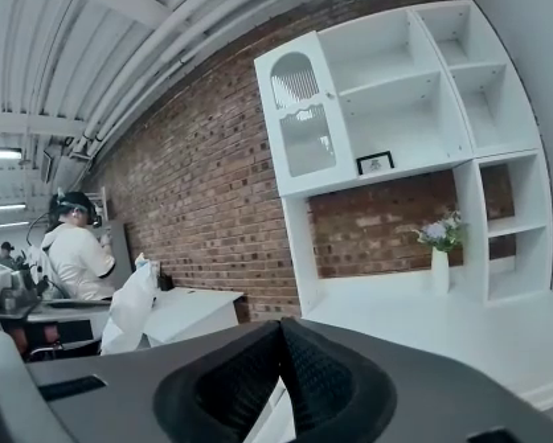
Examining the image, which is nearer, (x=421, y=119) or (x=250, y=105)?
(x=421, y=119)

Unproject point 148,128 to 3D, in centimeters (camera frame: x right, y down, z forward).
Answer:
(-122.8, -88.1, 163.5)

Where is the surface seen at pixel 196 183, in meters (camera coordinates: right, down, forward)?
(-0.578, -0.276, 1.377)

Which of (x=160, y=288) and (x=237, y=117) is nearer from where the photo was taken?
(x=237, y=117)

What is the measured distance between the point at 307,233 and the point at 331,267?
241 millimetres

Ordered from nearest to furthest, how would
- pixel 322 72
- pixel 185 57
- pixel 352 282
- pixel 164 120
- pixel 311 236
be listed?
pixel 322 72 → pixel 352 282 → pixel 311 236 → pixel 185 57 → pixel 164 120

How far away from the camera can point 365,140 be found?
2.630ft

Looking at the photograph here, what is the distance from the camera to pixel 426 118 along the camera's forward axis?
26.31 inches

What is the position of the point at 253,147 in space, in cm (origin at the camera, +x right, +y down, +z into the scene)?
(-13.9, -44.0, 114.0)

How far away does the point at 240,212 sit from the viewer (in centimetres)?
122.8

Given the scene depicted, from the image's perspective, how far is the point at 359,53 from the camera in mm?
710

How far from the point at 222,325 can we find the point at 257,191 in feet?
2.68

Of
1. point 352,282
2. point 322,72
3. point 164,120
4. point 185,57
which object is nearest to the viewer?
point 322,72

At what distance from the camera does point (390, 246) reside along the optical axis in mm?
855

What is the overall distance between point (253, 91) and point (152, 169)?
3.819ft

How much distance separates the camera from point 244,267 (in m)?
1.25

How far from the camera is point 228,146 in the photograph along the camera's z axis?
122.0cm

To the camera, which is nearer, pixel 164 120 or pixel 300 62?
pixel 300 62

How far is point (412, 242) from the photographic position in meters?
0.81

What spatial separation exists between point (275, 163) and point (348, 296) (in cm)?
66.8

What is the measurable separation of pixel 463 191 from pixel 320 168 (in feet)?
1.84

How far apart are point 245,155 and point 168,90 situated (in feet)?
3.73

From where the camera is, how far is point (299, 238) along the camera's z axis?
0.83 meters
